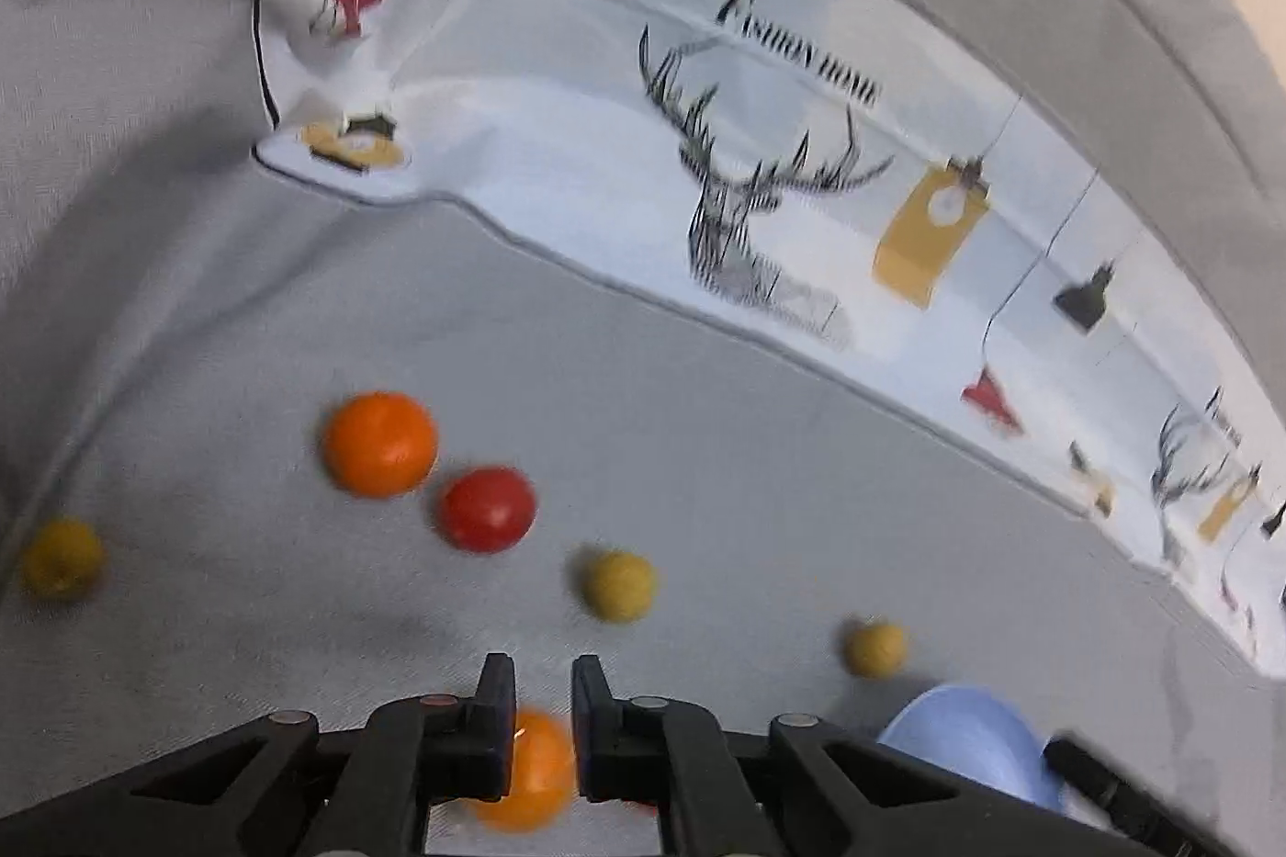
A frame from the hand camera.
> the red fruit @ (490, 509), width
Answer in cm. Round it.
4 cm
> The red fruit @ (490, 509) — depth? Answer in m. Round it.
0.23 m
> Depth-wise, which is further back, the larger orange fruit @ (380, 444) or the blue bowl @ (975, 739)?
the blue bowl
